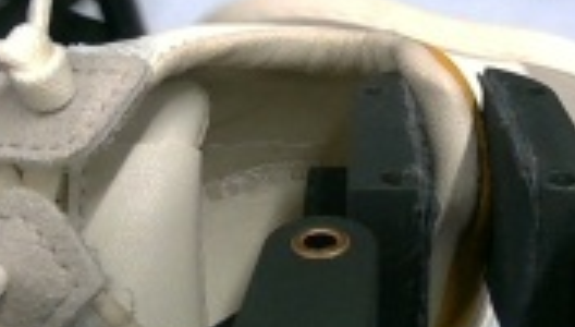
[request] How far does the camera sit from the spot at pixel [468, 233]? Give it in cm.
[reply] 9.6
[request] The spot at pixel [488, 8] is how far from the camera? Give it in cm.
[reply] 34.4
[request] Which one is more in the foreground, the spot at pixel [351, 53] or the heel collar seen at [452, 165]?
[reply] heel collar seen at [452, 165]
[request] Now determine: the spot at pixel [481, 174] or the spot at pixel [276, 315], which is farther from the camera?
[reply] spot at pixel [481, 174]
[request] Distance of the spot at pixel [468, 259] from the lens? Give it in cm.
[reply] 9.6
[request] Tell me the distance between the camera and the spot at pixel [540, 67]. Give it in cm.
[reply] 24.1
